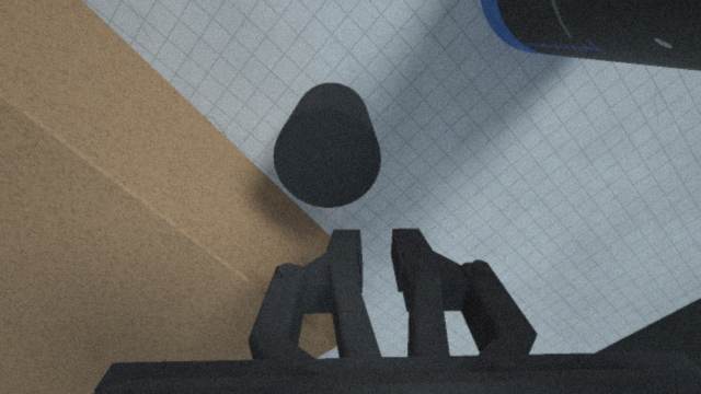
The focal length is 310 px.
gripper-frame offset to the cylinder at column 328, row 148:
left by 1.6 cm / up by 3.1 cm / forward by 1.0 cm
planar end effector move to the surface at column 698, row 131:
right by 17.2 cm / up by 1.8 cm
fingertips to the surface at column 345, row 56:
8.6 cm
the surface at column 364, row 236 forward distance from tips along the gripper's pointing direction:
6.3 cm
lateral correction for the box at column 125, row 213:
left
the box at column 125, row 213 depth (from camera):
9.4 cm
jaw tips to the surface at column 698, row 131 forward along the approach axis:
6.6 cm
